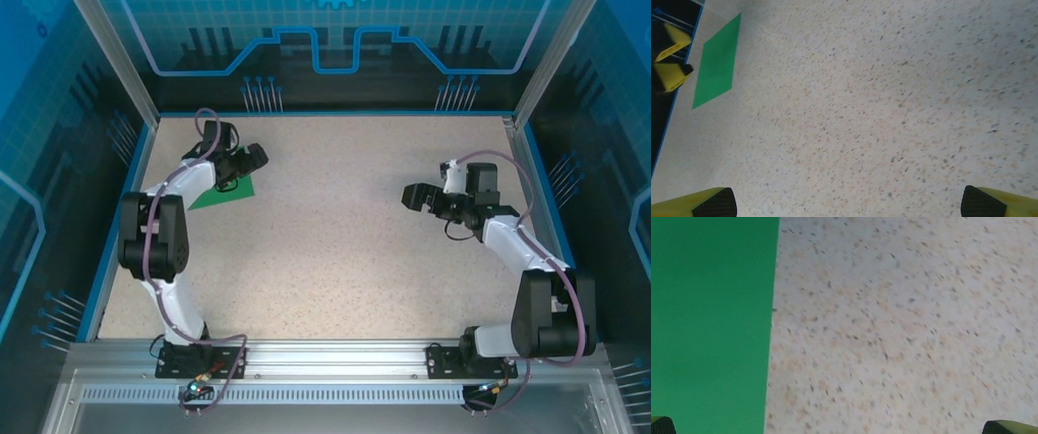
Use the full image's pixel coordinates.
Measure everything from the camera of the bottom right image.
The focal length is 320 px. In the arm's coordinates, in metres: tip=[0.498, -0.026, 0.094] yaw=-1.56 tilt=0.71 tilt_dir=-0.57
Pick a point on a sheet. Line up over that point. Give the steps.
Sheet: at (659, 284)
Spot straight below the gripper: (763, 396)
Offset right in the image ~ -0.050 m
Offset up in the image ~ 0.056 m
Image right, in the arm's axes = (cos(yaw), sin(yaw)) = (cos(-1.56), sin(-1.56)) = (0.011, -1.000)
Image up, in the arm's axes = (-sin(yaw), cos(yaw)) = (1.000, 0.011)
Move = offset right * image right + offset up * image up = -0.050 * (0.011, -1.000) + 0.056 * (1.000, 0.011) = (0.055, 0.051) m
Goal = tip + move = (0.498, -0.026) + (0.055, 0.051) = (0.553, 0.025) m
Distance to move = sqrt(0.055**2 + 0.051**2) = 0.075 m
Lined up before the move (within 0.02 m)? 0.075 >= 0.02, so no
